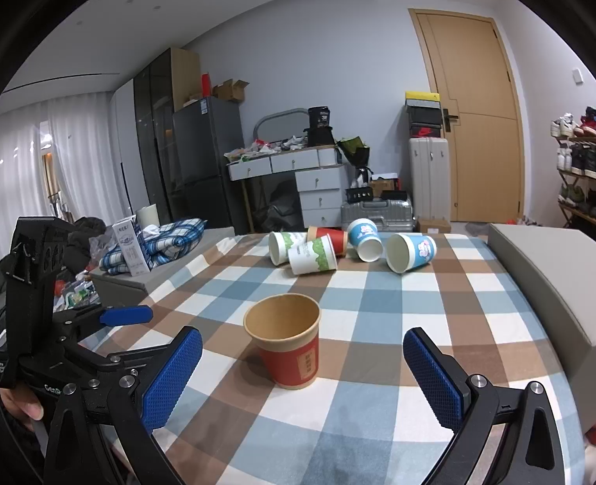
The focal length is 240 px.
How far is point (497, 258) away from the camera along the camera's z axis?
37.9 centimetres

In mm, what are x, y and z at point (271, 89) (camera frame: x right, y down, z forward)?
(-273, -1513, 2035)

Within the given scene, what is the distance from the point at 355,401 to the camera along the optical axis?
0.187m

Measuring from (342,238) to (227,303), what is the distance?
25.9 centimetres

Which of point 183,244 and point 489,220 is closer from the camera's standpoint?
point 183,244

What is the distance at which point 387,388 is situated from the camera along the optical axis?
0.634 feet

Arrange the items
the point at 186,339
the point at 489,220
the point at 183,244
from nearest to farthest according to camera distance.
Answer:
1. the point at 186,339
2. the point at 183,244
3. the point at 489,220

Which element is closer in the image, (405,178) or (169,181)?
(405,178)

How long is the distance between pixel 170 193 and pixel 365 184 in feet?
6.769

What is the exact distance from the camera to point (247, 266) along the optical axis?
0.531 metres

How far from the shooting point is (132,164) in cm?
241.9

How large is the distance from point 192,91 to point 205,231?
230.0cm

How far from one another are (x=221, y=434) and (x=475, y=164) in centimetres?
233.5

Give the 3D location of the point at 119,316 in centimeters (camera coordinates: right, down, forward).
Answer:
(-17.7, 6.8, 18.1)

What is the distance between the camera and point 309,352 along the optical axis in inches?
7.67

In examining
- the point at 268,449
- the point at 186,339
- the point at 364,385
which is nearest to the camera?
the point at 186,339

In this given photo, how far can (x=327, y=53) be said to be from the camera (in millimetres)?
1713

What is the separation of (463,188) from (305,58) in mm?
1875

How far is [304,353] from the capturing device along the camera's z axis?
0.192 meters

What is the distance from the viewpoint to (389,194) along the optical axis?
57.04 inches

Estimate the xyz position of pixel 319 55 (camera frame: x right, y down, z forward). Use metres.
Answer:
(0.184, -1.745, 1.746)

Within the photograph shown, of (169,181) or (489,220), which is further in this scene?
(169,181)

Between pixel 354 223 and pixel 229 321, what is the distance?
0.323 metres
